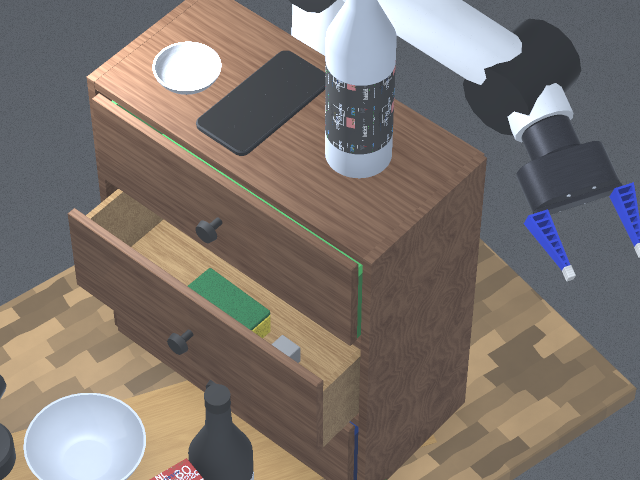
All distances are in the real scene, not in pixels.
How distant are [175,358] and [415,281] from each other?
45.6cm

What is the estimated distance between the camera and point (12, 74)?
160.65 inches

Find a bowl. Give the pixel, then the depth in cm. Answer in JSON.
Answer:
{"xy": [186, 67], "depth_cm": 257.0}

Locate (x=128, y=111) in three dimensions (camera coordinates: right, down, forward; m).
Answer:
(-0.229, -0.154, 2.622)

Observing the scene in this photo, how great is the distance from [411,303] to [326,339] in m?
0.202

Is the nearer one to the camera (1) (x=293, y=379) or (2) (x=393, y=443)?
(1) (x=293, y=379)

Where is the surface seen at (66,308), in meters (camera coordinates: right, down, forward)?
(-0.341, 0.092, 2.947)

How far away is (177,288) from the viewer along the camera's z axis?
257.8cm

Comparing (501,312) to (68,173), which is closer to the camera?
(501,312)

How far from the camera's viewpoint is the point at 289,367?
2505 mm

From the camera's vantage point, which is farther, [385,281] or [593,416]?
[593,416]

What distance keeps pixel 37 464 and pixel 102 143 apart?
434 millimetres

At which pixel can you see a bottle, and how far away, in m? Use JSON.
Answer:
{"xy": [221, 441], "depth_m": 2.527}

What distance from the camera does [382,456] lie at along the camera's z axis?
8.910 ft

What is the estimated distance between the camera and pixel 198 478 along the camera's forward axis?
2.535 metres

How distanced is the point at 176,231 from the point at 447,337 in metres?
0.388

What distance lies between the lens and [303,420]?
100.85 inches

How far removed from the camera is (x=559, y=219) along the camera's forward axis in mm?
3856

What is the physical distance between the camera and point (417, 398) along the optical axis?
8.881ft
